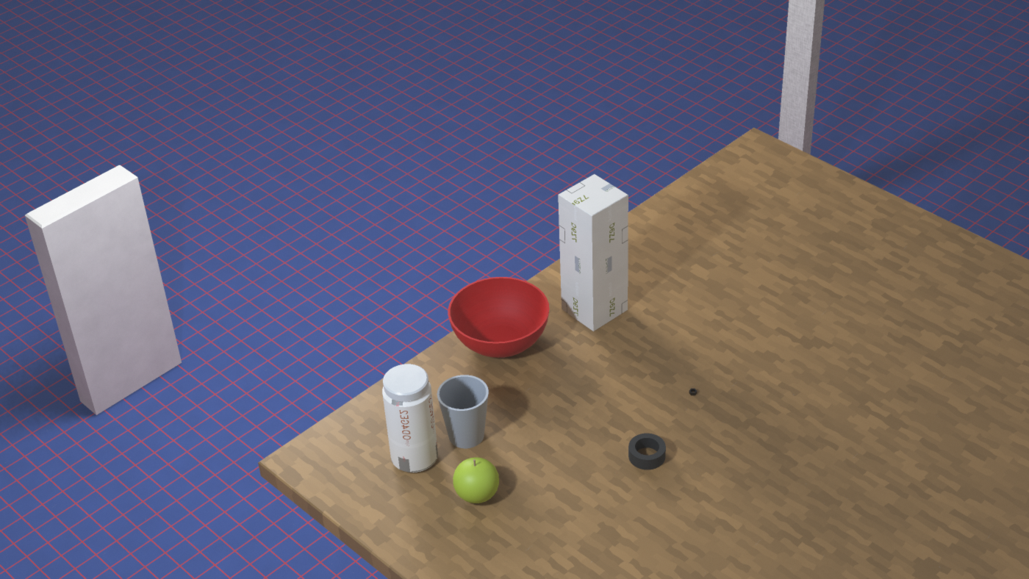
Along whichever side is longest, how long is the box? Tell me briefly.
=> Judging from the image, the box is about 0.23 m long.
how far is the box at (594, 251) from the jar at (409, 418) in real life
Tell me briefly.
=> Taking depth into account, the jar at (409, 418) and the box at (594, 251) are 0.37 m apart.
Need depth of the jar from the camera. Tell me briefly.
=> The estimated depth of the jar from the camera is 2.07 m.
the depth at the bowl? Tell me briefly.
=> From where the picture was taken, the bowl is about 2.36 m away.
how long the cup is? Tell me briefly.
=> Along its longest axis, the cup measures 0.10 m.
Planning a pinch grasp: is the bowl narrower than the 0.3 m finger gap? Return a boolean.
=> True
